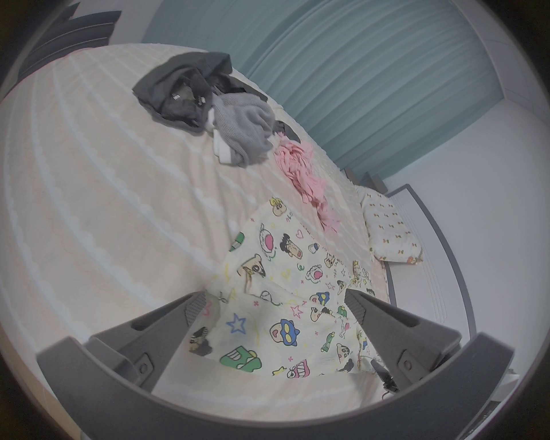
How far is pixel (386, 249) from where the picture was taken?
[A] 700 mm
[B] 350 mm
Answer:
A
How far does pixel (326, 141) sit from pixel (386, 249)?
[A] 1128 mm
[B] 1736 mm
Answer:
A
At what distance from the camera does pixel (223, 261) appear?
[A] 868 mm
[B] 197 mm
[C] 413 mm
Answer:
B
Give the depth of pixel (326, 141) relative to the camera.
[A] 2610 mm
[B] 1310 mm
Answer:
B
the camera and pixel (186, 244) more than 280 mm apart?
[A] Yes
[B] No
Answer:
B
